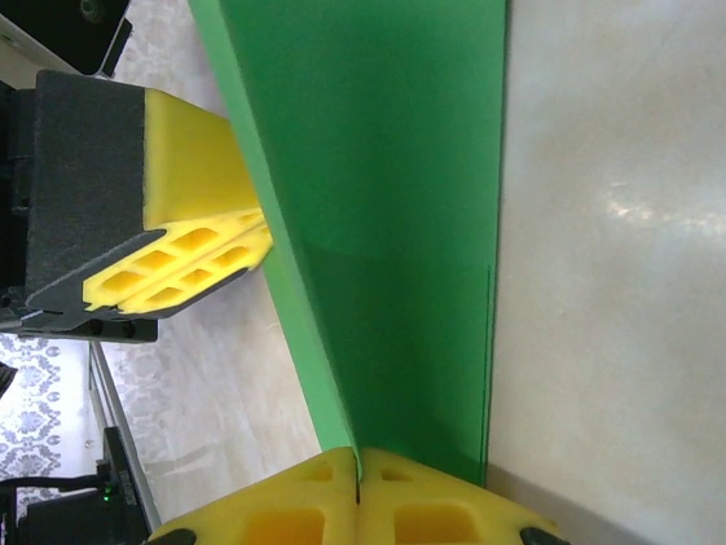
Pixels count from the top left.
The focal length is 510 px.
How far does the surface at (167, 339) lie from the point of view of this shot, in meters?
0.275m.
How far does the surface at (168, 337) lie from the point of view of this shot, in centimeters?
27.2cm.
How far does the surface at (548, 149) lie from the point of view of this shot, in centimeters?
7.4cm.
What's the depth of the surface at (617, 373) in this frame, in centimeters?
6.5cm.
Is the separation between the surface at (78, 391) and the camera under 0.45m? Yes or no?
No.
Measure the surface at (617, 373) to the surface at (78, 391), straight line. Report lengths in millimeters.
701mm.
